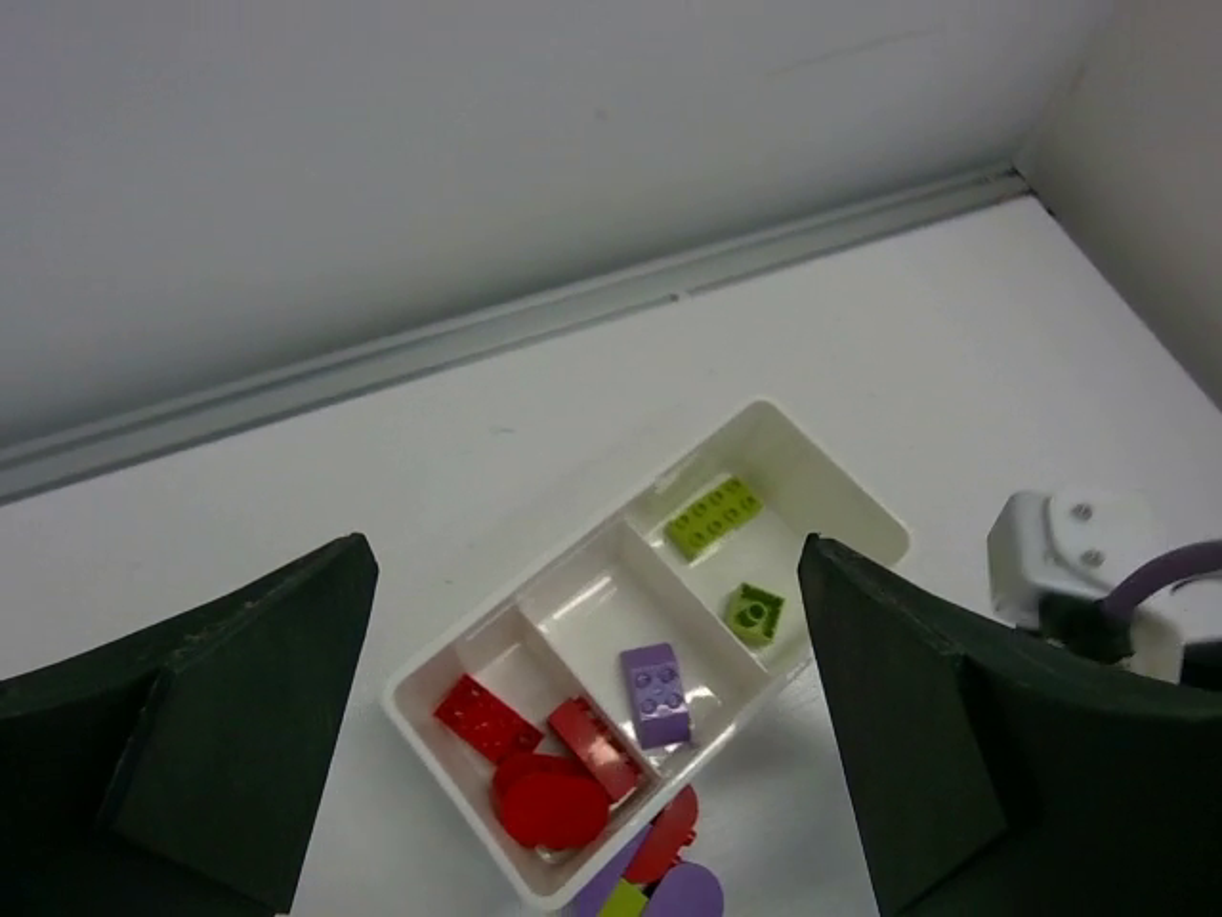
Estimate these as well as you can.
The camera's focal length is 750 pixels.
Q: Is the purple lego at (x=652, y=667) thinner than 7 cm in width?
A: Yes
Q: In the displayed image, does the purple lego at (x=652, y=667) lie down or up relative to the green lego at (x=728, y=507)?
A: down
